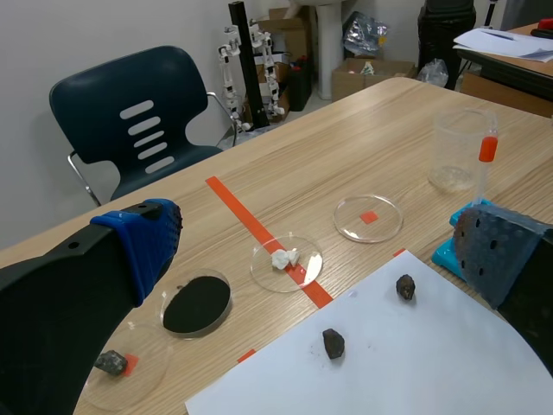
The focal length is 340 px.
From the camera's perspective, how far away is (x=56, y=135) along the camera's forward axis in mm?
965

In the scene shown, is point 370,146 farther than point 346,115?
No

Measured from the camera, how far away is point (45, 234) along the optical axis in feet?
1.729

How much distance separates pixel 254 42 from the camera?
1835mm

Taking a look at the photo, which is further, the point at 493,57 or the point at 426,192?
the point at 493,57

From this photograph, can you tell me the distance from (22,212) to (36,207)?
37 millimetres

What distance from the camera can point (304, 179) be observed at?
544 millimetres

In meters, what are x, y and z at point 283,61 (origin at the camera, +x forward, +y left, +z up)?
(2.151, -0.028, 0.965)

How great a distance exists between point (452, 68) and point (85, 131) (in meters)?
2.013

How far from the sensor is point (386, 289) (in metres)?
0.375

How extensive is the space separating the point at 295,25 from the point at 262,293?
2.095 m

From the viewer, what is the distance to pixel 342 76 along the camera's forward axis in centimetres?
209.9

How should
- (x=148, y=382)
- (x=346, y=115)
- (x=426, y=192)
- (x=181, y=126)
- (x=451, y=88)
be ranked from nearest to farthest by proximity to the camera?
1. (x=148, y=382)
2. (x=426, y=192)
3. (x=346, y=115)
4. (x=181, y=126)
5. (x=451, y=88)

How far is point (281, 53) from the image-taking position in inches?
84.40

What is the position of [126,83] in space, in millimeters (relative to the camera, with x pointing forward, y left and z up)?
(950, 431, 367)

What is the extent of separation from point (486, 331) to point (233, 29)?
178.0 centimetres

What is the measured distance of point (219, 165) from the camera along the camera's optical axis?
23.90 inches

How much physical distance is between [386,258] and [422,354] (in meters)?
0.119

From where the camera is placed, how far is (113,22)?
4.225 ft

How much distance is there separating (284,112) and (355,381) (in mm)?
2078

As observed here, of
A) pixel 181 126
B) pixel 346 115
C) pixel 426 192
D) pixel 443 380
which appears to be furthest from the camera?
pixel 181 126

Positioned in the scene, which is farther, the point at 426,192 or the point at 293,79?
the point at 293,79

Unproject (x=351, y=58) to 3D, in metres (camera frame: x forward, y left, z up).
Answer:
(2.295, -0.487, 1.055)
